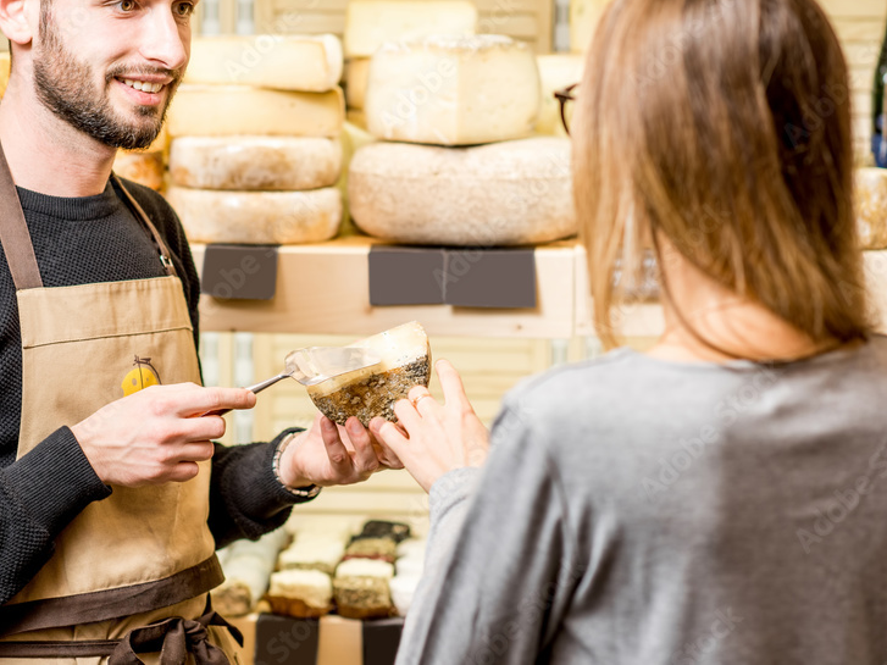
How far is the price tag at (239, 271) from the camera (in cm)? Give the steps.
Edge pixels: (202, 270), (276, 270)
Real size ≈ 11.8 cm
Size in pixels = 276 - 202 = 74 px
Focal length ≈ 1080 px
Distance from the camera = focal length * real size / size in pixels = 1080 * 11.8 / 74 = 172.2 cm
